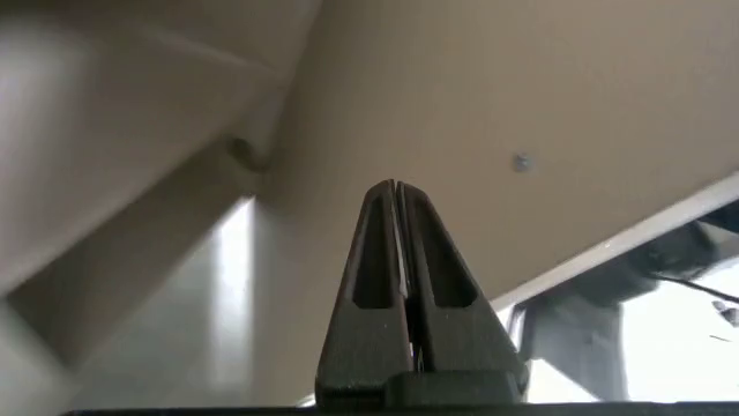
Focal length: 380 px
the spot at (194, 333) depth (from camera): 27.0 inches
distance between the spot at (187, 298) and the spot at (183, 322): 1.8 inches
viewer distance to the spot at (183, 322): 27.1 inches
